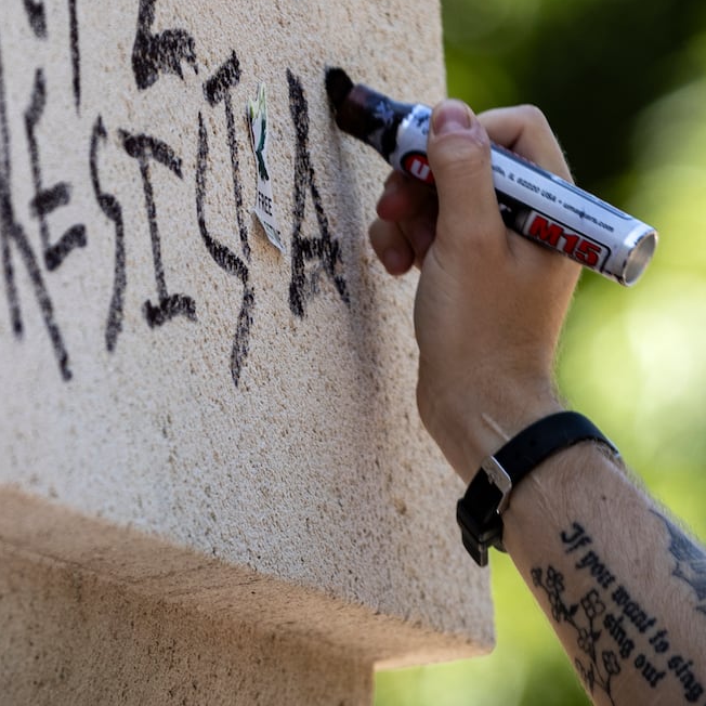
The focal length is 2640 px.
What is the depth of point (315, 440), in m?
0.962
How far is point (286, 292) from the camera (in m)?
0.971
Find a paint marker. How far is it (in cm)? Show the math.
Location: (512, 184)
Edges: (325, 90), (646, 262)
Span in pixels = √((646 - 325)² + (262 - 90)²) = 364 px
True span ≈ 13.6 cm
Depth = focal length × true span / span in pixels = 2640 × 13.6 / 364 = 98.6 cm
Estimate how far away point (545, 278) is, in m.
0.990
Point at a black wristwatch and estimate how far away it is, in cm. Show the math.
Location: (509, 475)
Edges: (461, 539), (575, 414)
Span in pixels = √((575 - 461)² + (539 - 414)²) = 169 px
True span ≈ 6.3 cm
Depth = focal length × true span / span in pixels = 2640 × 6.3 / 169 = 98.4 cm
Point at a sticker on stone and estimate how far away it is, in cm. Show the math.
Location: (263, 168)
Edges: (261, 82), (278, 251)
Span in pixels = √((278 - 261)² + (251 - 82)²) = 170 px
True span ≈ 6.2 cm
Depth = focal length × true span / span in pixels = 2640 × 6.2 / 170 = 96.3 cm
